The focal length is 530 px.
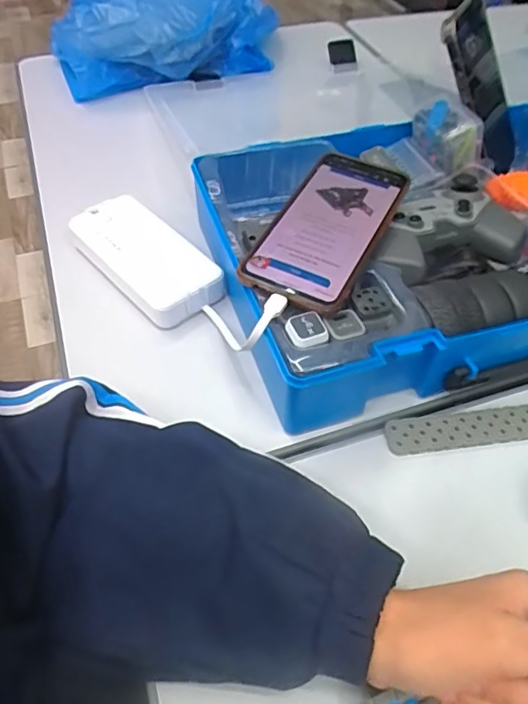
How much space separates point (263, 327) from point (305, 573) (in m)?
0.151

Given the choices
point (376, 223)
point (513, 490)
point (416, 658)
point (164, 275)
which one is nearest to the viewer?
point (416, 658)

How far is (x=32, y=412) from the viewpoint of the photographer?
0.981 ft

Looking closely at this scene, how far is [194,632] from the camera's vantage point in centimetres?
25.8

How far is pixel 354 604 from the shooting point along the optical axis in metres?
0.240

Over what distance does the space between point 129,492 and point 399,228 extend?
0.275 metres

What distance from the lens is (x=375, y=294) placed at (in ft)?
1.170

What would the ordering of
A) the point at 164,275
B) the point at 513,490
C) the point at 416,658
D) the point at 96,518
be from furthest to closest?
the point at 164,275, the point at 513,490, the point at 96,518, the point at 416,658

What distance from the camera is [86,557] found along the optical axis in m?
0.278

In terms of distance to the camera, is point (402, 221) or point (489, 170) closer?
point (402, 221)

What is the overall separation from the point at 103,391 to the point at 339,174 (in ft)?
0.800

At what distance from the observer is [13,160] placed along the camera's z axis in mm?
1649

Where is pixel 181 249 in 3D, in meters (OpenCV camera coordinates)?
(-0.070, -0.088, 0.450)

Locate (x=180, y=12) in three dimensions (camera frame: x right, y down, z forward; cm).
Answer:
(-10.1, -40.7, 63.1)

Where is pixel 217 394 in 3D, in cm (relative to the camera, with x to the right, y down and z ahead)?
(-3.4, 3.1, 38.6)

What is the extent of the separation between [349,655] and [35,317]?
1.183m

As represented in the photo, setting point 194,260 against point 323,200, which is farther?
point 194,260

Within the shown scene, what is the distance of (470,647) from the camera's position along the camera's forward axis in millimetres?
215

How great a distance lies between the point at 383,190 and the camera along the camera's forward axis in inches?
15.89

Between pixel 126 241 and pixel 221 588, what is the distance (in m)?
0.309

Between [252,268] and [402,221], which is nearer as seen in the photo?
[252,268]

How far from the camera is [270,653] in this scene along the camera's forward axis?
24.4 cm

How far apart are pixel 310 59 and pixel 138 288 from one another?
0.464 m
